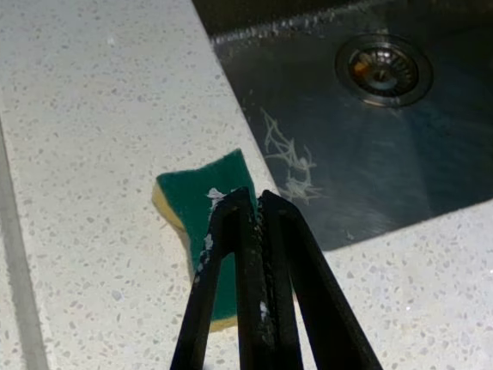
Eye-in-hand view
Say someone nudges the drain straight toward the middle of the picture. Would it slide right or left?
Answer: left
Which appears later when sweeping across the photo from right to left, the drain or the sponge?
Answer: the sponge
Calling sorted(objects, key=lambda o: o.y) on pixel coordinates with y pointing down, which is last, the sponge or the drain?
Answer: the sponge
